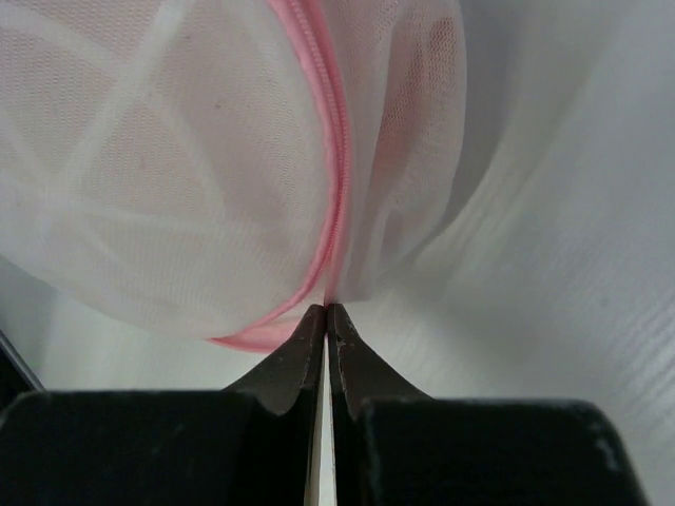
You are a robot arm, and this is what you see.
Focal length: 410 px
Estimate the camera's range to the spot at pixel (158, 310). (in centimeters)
17.3 centimeters, roughly.

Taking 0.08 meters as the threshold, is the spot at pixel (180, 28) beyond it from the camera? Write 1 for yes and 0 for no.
1

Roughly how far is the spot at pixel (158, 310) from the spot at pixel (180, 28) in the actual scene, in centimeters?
They're about 10.8 centimeters apart.

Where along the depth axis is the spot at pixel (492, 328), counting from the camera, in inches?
6.1 inches from the camera.

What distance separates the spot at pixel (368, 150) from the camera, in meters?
Close to 0.130 meters.

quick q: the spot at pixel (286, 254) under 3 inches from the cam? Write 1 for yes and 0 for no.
0

